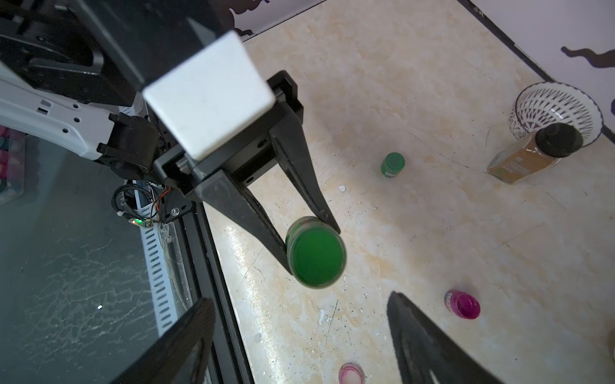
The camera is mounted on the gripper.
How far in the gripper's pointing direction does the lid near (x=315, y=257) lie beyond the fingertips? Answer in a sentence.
Measured along the approach axis, the fingertips are short of the lid near (x=315, y=257) by 3.0 centimetres.

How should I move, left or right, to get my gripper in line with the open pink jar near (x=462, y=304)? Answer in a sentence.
For alignment with the open pink jar near (x=462, y=304), the direction of travel is right.

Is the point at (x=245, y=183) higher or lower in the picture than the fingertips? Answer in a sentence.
In the picture, the point at (x=245, y=183) appears higher than the fingertips.

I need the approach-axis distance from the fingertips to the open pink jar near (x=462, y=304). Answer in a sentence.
The open pink jar near (x=462, y=304) lies ahead of the gripper tips, along the gripper axis, by 14.6 centimetres.

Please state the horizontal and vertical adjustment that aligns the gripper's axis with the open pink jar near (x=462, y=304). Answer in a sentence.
The in-plane displacement from the gripper axis to the open pink jar near (x=462, y=304) amounts to 23.4 centimetres right and 19.6 centimetres down.

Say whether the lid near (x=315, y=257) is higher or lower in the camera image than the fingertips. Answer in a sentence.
In the camera image, the lid near (x=315, y=257) appears higher than the fingertips.

